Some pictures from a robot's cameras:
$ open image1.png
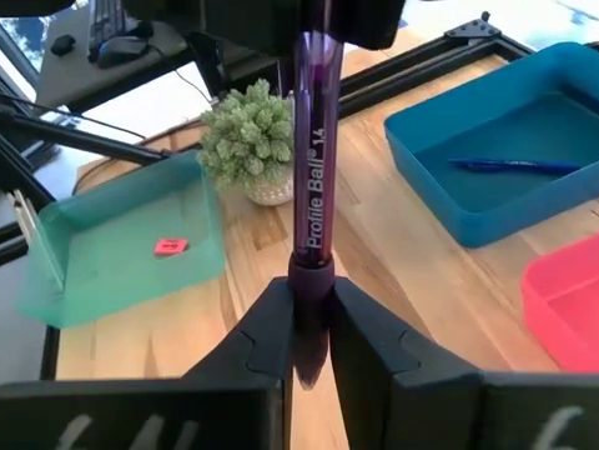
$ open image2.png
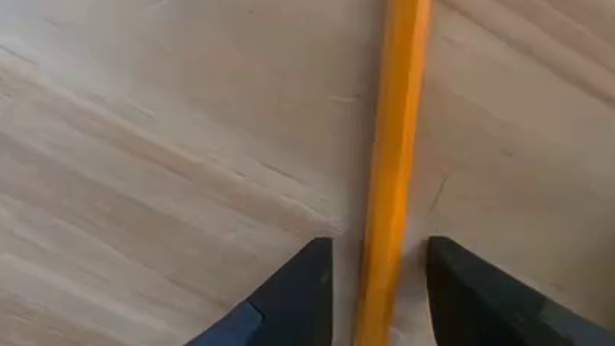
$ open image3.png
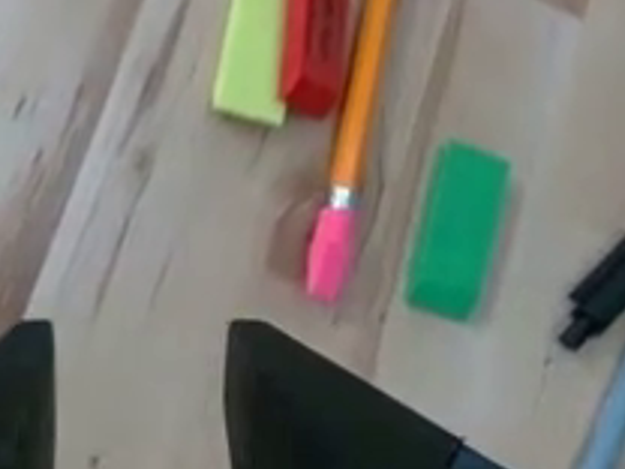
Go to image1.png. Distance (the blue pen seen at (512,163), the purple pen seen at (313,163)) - 18.6 in
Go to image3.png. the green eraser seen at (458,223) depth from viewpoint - 11.8 in
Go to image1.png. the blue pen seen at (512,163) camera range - 19.1 in
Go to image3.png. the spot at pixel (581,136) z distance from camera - 12.9 in
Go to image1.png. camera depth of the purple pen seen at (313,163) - 3.4 in
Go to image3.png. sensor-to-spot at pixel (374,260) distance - 11.5 in
